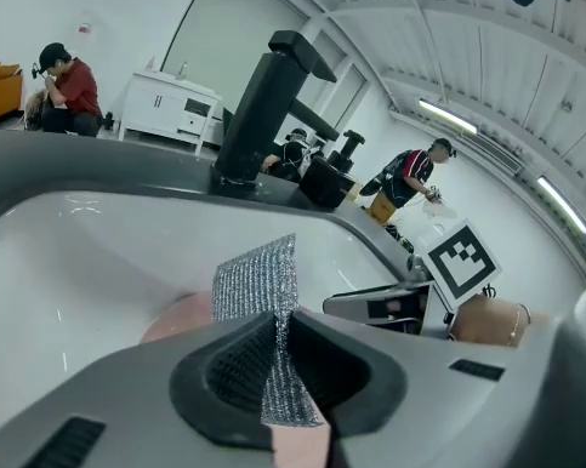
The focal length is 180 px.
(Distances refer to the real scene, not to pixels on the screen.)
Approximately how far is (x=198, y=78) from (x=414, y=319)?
295.0cm

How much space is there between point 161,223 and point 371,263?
0.315m

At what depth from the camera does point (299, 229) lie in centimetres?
28.3

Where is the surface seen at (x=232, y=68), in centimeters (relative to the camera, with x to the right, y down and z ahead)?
(-78.7, -224.9, 186.3)

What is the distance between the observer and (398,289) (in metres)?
0.184

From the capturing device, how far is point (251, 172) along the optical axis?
0.212 meters

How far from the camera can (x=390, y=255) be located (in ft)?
1.037

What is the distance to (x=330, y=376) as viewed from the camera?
0.078m

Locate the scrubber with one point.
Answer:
(257, 277)

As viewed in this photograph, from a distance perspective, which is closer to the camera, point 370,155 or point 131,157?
point 131,157

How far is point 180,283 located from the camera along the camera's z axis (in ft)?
0.602

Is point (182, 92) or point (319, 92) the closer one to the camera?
point (182, 92)

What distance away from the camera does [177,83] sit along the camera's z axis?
131.7 centimetres

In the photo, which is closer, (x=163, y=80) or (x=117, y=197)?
(x=117, y=197)

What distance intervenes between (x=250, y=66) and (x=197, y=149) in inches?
57.10

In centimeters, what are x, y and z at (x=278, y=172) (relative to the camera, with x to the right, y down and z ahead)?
(-14.5, -62.8, 180.5)

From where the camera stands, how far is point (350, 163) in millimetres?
299

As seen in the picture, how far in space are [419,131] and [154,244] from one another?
5.134m
